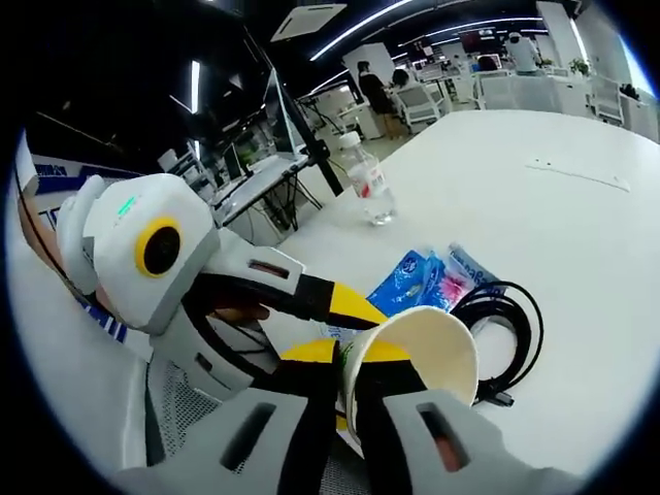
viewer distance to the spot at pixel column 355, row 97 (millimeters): 4282
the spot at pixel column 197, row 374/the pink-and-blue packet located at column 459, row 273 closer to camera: spot at pixel column 197, row 374
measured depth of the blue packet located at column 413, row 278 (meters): 0.25
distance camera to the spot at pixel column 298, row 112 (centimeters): 56
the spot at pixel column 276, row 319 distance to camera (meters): 0.34
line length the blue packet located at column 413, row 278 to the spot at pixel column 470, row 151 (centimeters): 45
